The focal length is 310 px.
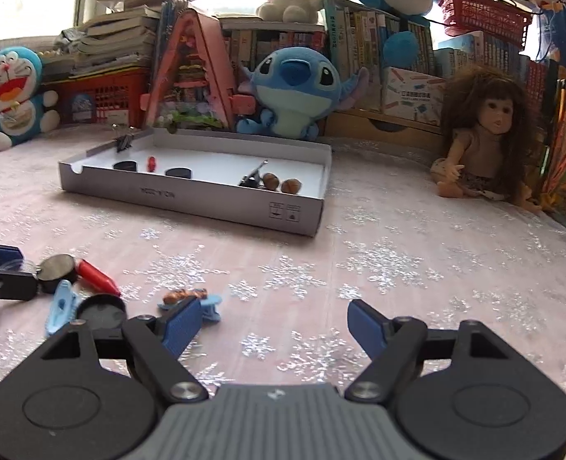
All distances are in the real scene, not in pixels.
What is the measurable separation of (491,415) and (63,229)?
30.7 centimetres

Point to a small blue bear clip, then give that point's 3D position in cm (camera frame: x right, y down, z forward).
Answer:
[209, 305], at (-4.1, 4.2, 16.7)

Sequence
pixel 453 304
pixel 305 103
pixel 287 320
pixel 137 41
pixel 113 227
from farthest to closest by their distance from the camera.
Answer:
pixel 137 41, pixel 305 103, pixel 113 227, pixel 453 304, pixel 287 320

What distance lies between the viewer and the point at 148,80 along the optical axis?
1.827 ft

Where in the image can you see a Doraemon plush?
(12, 92)

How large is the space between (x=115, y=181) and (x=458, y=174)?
0.434 m

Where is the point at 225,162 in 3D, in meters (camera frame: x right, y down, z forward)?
(-0.082, -0.096, 0.425)

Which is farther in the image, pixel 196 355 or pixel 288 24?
pixel 288 24

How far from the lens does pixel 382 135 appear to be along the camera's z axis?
536 millimetres

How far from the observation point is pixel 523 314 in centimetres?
18.8

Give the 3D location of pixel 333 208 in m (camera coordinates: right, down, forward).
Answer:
(0.053, -0.023, 0.325)

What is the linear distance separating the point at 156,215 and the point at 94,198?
0.290 feet

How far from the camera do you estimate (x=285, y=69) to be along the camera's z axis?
1.380ft

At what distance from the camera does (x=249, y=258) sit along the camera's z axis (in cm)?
22.9

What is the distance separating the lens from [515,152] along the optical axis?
1.277ft

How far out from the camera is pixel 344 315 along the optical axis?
18.6cm

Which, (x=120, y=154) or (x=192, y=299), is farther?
(x=120, y=154)

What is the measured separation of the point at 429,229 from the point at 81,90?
754 millimetres

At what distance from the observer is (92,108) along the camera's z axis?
0.576 m
